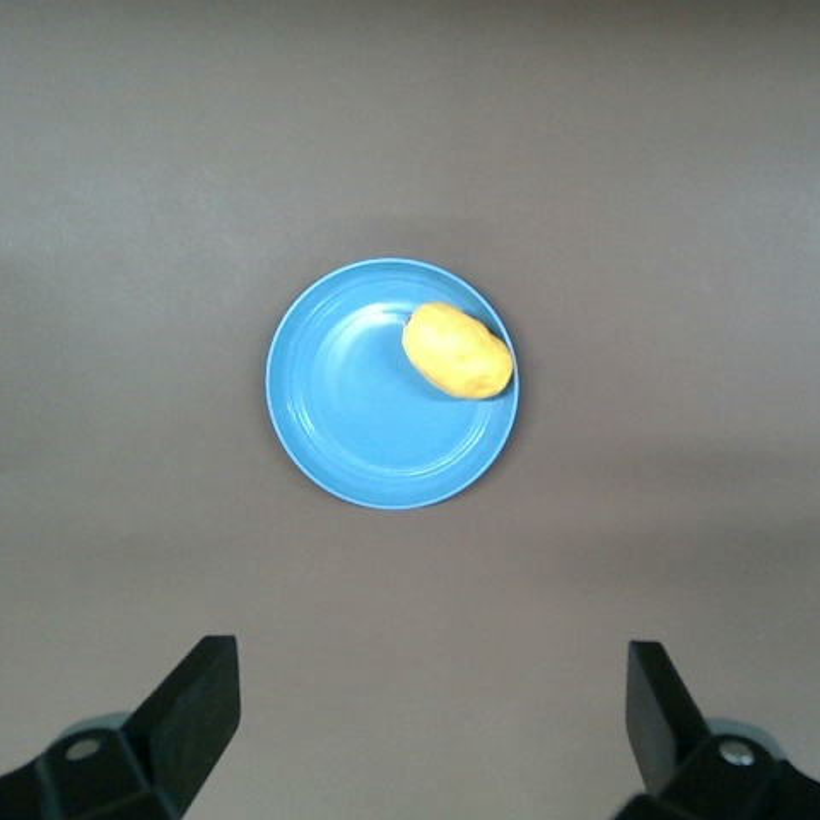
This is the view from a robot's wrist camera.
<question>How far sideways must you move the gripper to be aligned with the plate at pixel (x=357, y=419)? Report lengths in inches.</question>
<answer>left 3.5 inches</answer>
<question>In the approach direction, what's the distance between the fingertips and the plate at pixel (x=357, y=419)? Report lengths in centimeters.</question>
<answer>38.4 centimeters</answer>
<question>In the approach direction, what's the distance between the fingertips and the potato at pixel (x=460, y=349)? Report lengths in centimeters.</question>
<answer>33.2 centimeters</answer>
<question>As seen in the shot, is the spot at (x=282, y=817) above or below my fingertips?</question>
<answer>below</answer>
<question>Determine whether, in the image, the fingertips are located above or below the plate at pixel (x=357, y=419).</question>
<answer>below</answer>
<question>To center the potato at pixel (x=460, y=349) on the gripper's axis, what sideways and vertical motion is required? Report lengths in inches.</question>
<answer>left 0.1 inches, then up 2.7 inches</answer>
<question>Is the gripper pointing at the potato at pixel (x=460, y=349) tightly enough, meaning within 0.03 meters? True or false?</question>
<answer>false</answer>
